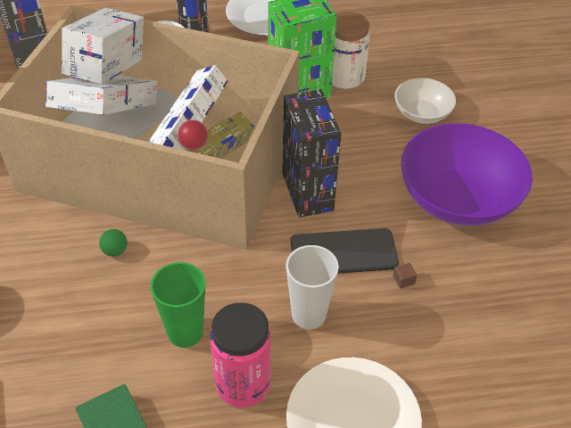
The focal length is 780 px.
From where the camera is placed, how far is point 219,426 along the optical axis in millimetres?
972

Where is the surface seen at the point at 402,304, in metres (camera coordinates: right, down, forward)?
(0.163, 0.126, 1.093)

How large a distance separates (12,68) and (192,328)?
27.04 inches

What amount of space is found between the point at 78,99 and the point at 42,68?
11.7cm

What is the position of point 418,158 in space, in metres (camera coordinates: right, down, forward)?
(0.210, -0.088, 1.236)

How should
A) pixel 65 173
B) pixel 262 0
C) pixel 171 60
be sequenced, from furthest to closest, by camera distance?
1. pixel 262 0
2. pixel 171 60
3. pixel 65 173

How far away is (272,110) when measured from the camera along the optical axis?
110.3 centimetres

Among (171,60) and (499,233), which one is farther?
(171,60)

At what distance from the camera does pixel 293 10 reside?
124.7cm

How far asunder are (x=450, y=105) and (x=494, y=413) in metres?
0.555

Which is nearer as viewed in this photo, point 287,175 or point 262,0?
point 287,175

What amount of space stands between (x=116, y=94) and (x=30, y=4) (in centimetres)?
21.9

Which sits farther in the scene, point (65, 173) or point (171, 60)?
point (171, 60)

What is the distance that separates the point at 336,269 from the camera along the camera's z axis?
3.249 feet

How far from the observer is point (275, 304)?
3.577ft

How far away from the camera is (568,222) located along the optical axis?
1.195 m

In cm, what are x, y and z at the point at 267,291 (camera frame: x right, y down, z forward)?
(-2.6, 10.9, 110.5)

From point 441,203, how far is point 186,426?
0.517m

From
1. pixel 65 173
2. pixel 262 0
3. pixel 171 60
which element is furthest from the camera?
pixel 262 0

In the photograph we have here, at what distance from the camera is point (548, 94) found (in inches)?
54.54

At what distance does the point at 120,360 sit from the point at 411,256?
17.24 inches

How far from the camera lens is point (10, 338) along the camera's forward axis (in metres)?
1.049

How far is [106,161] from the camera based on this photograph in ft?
3.595
